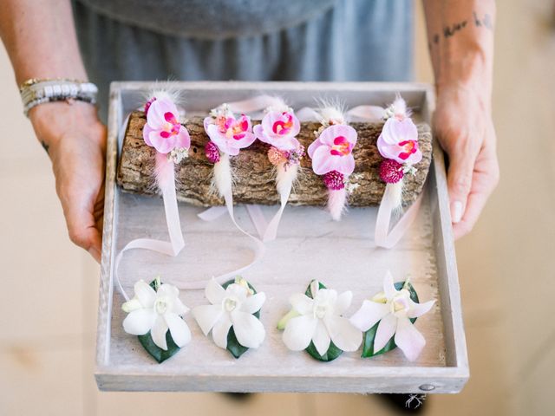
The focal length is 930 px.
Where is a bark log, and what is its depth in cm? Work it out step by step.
Pixel: (263, 171)
Edges: (120, 165), (427, 173)
Span in pixels = sqrt((427 - 120)^2 + (173 - 165)^2) = 307 px
Real span: about 30.6 cm
Depth = focal length * real span / span in pixels = 930 * 30.6 / 307 = 92.7 cm
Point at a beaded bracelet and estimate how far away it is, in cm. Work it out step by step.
Pixel: (55, 92)
Edges: (19, 93), (97, 89)
Span in pixels = sqrt((97 - 19)^2 + (93 - 89)^2) = 78 px
Real span: about 8.2 cm
Depth = focal length * real span / span in pixels = 930 * 8.2 / 78 = 97.8 cm
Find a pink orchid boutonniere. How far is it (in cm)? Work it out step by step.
Pixel: (334, 161)
Edges: (332, 112), (336, 220)
Span in pixels = sqrt((336 - 332)^2 + (220 - 112)^2) = 108 px
Real span: about 10.6 cm
Depth = focal length * real span / span in pixels = 930 * 10.6 / 108 = 91.3 cm
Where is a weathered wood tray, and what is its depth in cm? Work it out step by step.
Pixel: (280, 269)
Edges: (103, 251), (457, 288)
Span in pixels = sqrt((457 - 103)^2 + (288 - 251)^2) = 356 px
Real span: about 35.3 cm
Depth = focal length * real span / span in pixels = 930 * 35.3 / 356 = 92.2 cm
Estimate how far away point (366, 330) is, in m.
0.88
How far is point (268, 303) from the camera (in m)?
0.91
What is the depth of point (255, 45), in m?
1.07
